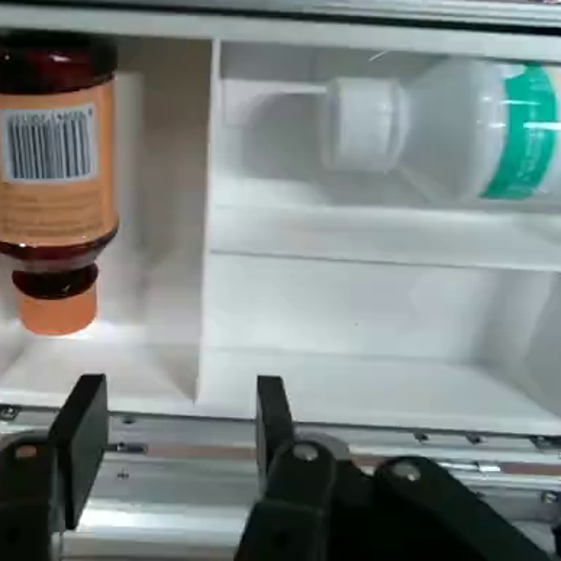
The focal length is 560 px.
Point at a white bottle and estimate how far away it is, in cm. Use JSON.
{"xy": [476, 129], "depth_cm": 15.6}
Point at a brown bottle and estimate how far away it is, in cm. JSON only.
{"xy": [41, 86], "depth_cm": 15.5}
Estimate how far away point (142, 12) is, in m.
0.152
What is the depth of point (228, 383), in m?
0.220
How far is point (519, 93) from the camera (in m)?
0.155
